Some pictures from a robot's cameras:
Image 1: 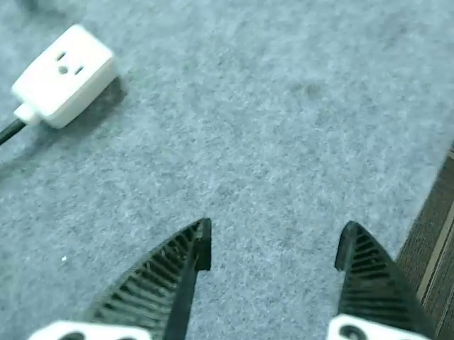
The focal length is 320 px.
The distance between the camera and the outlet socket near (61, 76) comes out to 16.2 cm.
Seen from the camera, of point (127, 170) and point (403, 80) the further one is point (403, 80).
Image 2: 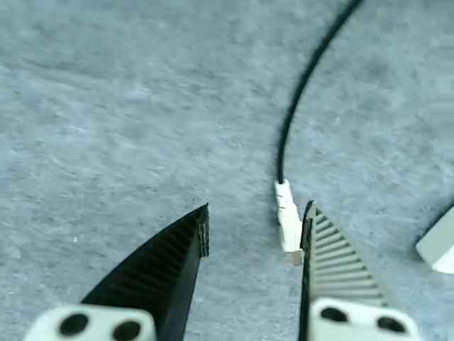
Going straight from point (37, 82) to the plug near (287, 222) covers 14.6 cm.
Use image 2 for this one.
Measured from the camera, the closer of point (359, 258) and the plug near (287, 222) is point (359, 258).
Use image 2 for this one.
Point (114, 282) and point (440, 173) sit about 17.4 cm from each other.
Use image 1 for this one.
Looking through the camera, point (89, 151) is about 17.8 cm away.
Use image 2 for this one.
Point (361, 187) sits 18.0 cm from the camera.
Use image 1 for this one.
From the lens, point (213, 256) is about 17.7 cm away.
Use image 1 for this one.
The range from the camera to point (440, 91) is 22.7 cm.
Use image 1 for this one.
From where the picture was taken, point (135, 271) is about 9.4 cm away.
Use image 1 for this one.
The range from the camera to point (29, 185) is 17.0 cm.
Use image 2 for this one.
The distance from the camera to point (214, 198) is 18.6 cm.
